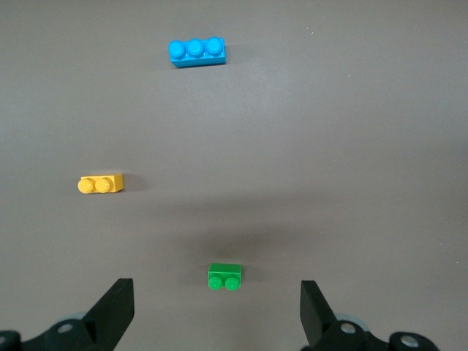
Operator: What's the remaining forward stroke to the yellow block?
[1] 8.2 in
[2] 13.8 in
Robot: [2] 13.8 in
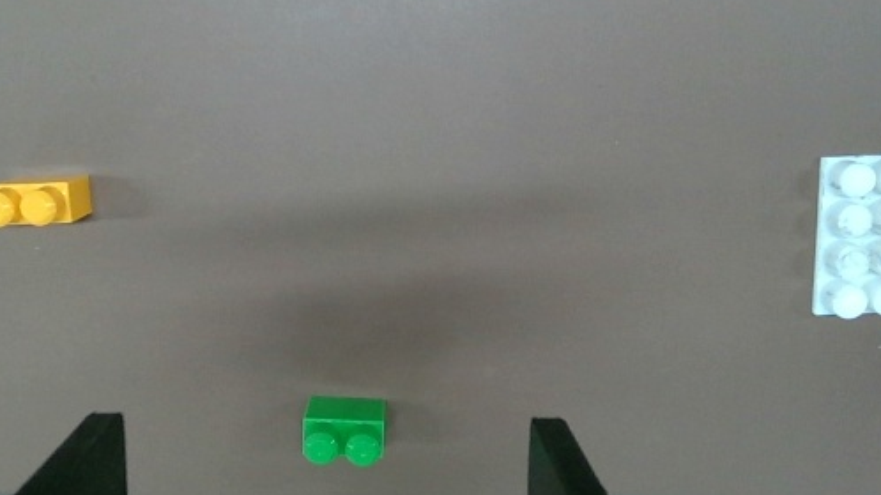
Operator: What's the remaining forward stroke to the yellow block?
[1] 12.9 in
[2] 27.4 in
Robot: [1] 12.9 in
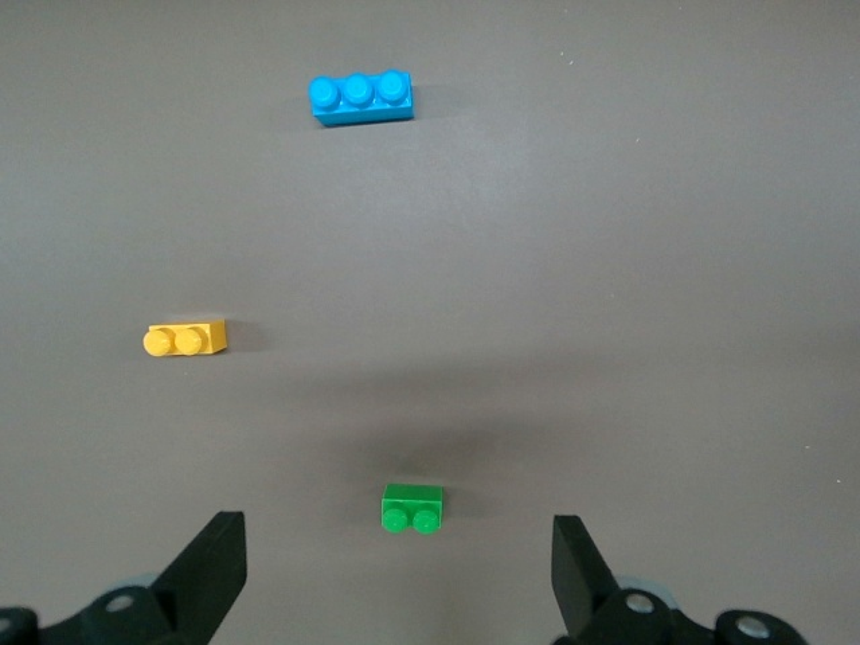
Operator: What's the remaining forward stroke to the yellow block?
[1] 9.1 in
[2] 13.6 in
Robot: [2] 13.6 in
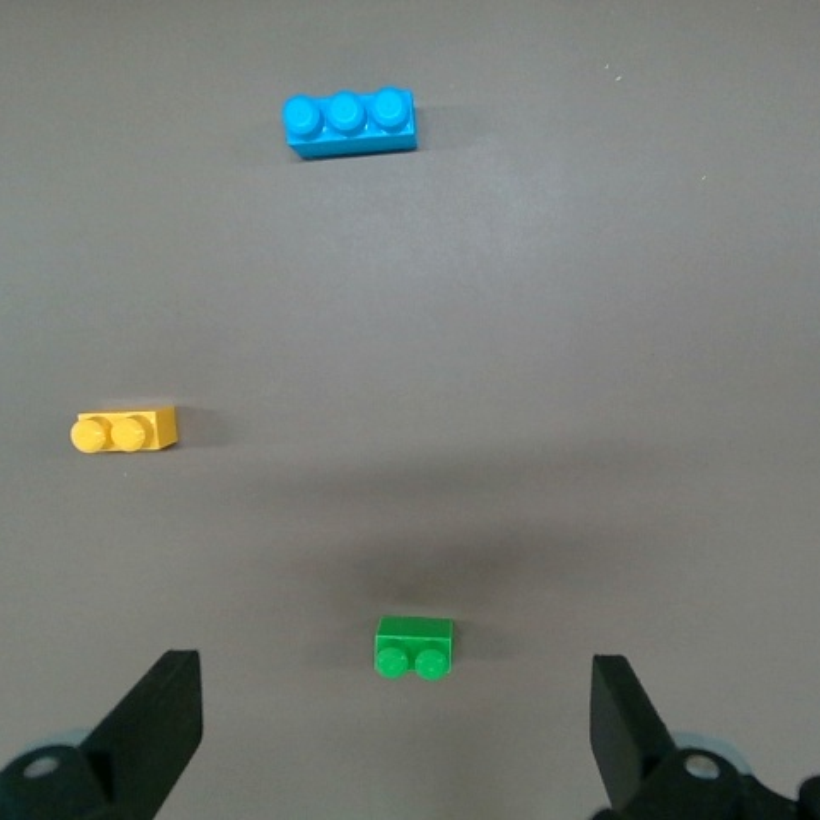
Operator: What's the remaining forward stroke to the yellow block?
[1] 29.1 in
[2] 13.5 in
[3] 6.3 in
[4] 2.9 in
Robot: [2] 13.5 in
